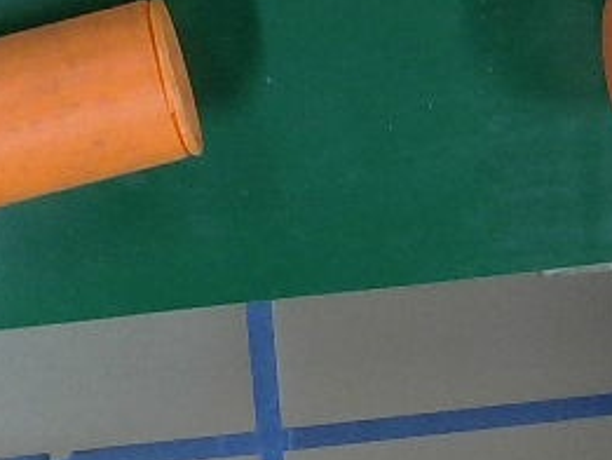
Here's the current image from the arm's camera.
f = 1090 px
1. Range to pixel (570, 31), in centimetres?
Depth: 32.8 cm.
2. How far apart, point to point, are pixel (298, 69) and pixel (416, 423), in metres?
Approximately 0.184 m.
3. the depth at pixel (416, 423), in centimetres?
Its depth is about 45.1 cm.
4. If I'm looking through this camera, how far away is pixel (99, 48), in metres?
The camera is 0.288 m from pixel (99, 48).
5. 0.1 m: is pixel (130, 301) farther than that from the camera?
yep
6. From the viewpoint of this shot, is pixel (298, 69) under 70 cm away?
yep
